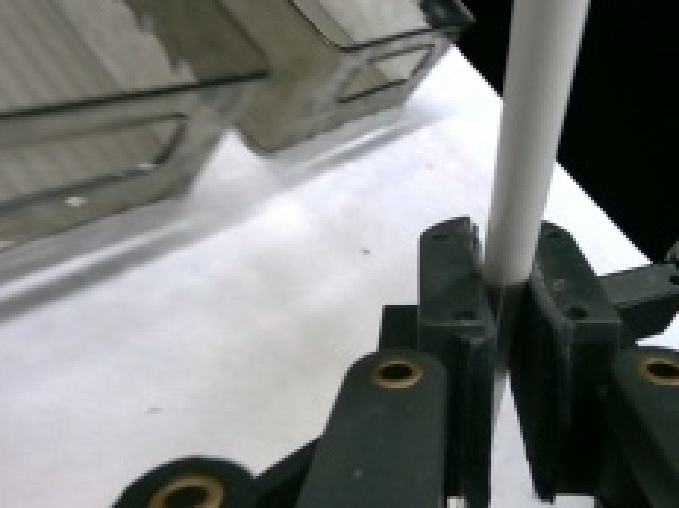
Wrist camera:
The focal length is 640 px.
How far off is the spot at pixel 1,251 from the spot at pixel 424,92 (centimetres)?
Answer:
30.9 cm.
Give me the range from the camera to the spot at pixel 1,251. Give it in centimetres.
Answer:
23.5 cm.
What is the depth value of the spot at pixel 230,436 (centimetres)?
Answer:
24.2 cm.
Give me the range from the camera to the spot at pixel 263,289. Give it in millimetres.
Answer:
286 mm.
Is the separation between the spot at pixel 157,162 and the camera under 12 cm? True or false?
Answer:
False.
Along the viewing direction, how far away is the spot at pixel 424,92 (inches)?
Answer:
18.1 in.
